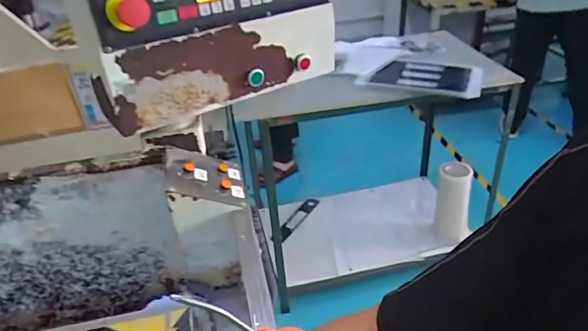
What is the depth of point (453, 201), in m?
1.662
